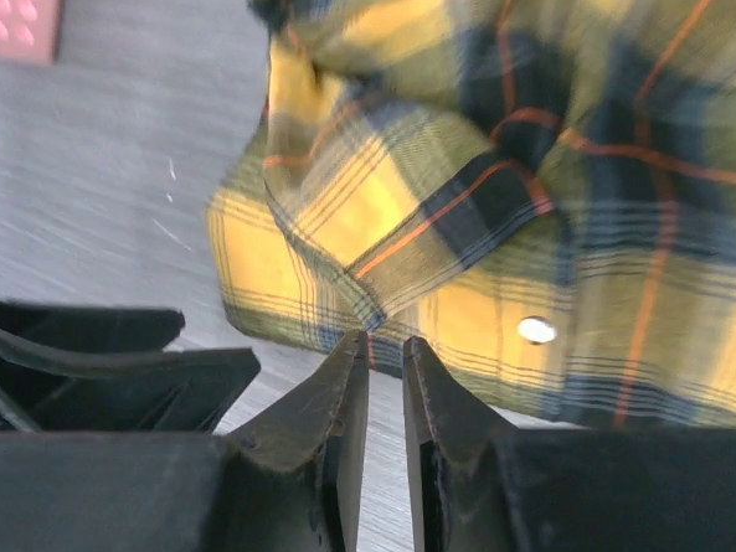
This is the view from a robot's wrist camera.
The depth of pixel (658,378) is 18.6 centimetres.
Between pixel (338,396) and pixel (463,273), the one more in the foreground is pixel (338,396).
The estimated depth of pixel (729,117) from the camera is 18.7 centimetres.
